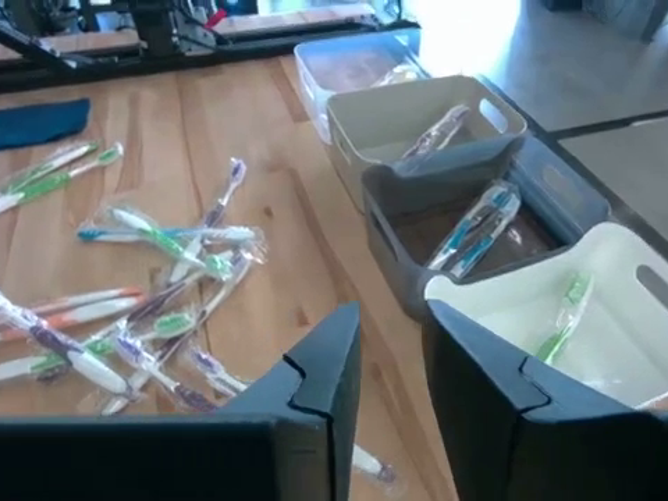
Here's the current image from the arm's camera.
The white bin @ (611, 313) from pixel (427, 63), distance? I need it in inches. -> 18.2 inches
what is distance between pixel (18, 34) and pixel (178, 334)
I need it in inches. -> 21.2 inches
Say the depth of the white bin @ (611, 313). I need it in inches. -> 15.5 inches
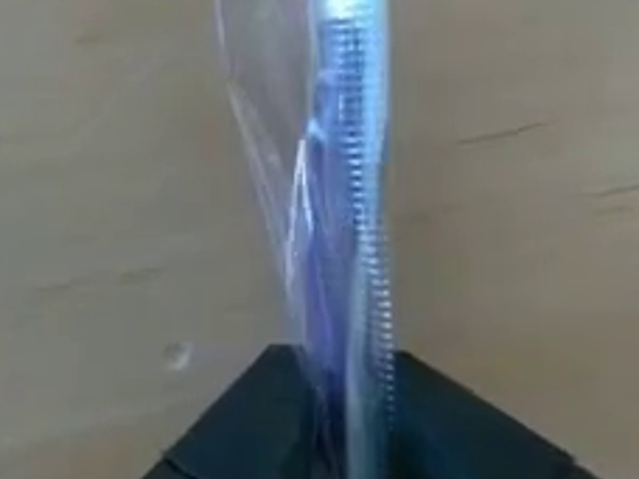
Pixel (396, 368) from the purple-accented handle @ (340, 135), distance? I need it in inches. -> 1.1 inches
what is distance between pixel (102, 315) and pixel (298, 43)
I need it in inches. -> 1.6 inches
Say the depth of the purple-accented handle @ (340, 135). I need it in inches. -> 4.1 inches
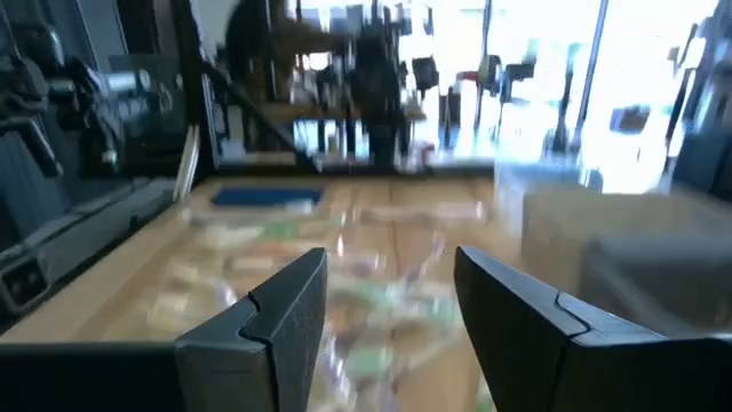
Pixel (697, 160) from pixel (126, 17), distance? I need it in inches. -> 186.5 inches
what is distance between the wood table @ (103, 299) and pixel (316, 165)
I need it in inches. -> 18.0 inches
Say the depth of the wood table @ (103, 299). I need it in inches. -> 15.5 inches
